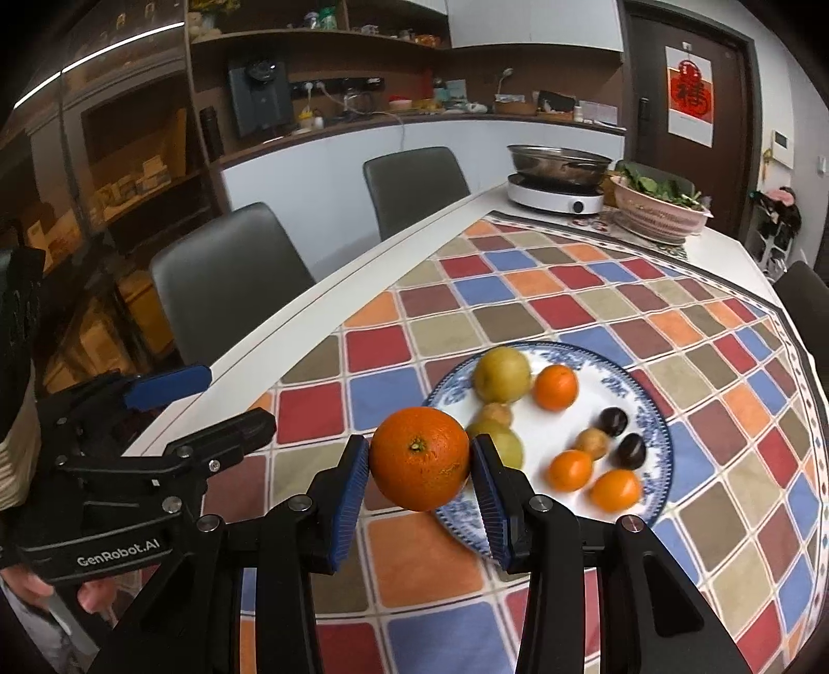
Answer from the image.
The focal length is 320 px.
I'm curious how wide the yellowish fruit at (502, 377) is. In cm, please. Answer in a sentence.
It measures about 4.8cm.
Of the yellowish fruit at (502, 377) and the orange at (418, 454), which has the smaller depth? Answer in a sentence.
I'd say the orange.
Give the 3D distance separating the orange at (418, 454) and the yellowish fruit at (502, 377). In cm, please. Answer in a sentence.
It comes to 15.4cm.
